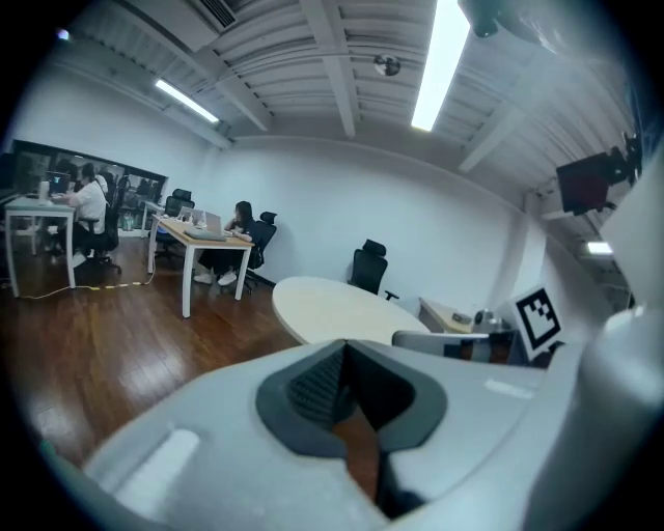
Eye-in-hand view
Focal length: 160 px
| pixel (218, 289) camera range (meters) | 1.630 |
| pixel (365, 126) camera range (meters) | 1.713 |
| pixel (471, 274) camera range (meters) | 1.681 |
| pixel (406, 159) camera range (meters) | 1.711 |
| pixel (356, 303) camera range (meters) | 0.921 |
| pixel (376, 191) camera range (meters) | 1.872 |
